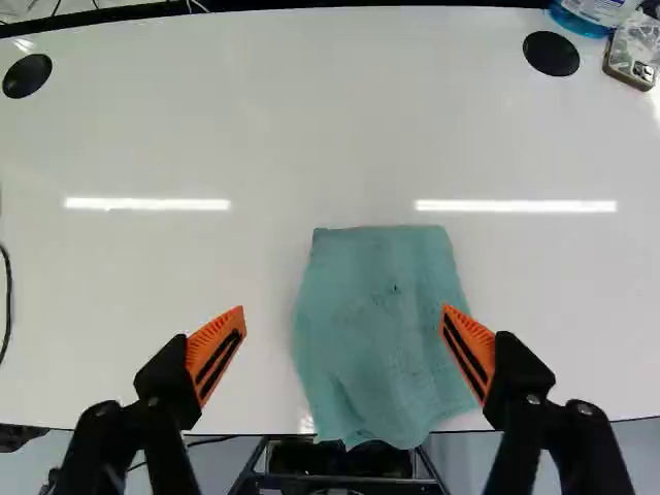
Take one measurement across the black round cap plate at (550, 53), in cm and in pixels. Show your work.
True size ≈ 9.0 cm
Edge pixels: (524, 40), (577, 67)
Apparent size = sqrt((577 - 524)^2 + (67 - 40)^2) = 59 px
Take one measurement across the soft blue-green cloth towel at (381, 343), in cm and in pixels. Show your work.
True size ≈ 21.7 cm
Edge pixels: (377, 226), (386, 442)
Apparent size = sqrt((386 - 377)^2 + (442 - 226)^2) = 216 px
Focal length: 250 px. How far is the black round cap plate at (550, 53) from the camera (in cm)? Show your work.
Distance from the camera = focal length * true size / apparent size = 250 * 9.0 / 59 = 38.1 cm
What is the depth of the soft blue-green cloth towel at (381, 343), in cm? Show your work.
Distance from the camera = focal length * true size / apparent size = 250 * 21.7 / 216 = 25.1 cm
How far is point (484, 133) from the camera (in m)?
0.336
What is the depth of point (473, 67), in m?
0.359
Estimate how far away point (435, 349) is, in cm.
26.3
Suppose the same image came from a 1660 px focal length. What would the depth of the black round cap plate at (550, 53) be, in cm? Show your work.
Distance from the camera = focal length * true size / apparent size = 1660 * 9.0 / 59 = 253.2 cm
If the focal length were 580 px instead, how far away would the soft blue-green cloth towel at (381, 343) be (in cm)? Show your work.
Distance from the camera = focal length * true size / apparent size = 580 * 21.7 / 216 = 58.3 cm
